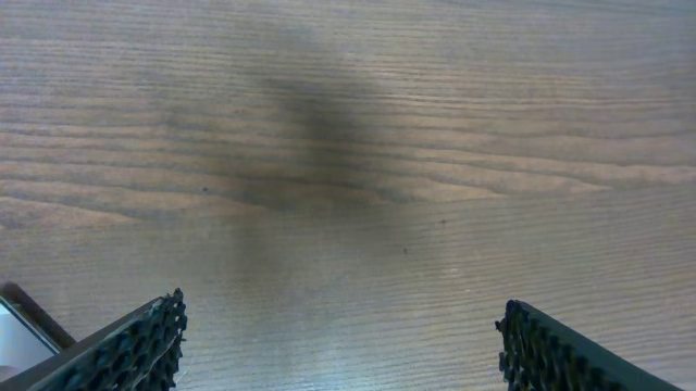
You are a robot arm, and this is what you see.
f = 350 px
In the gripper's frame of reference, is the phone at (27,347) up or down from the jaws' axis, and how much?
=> 3.4 in down.
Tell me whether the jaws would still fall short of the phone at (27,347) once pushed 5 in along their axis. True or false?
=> False.
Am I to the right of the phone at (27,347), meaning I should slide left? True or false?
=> True.
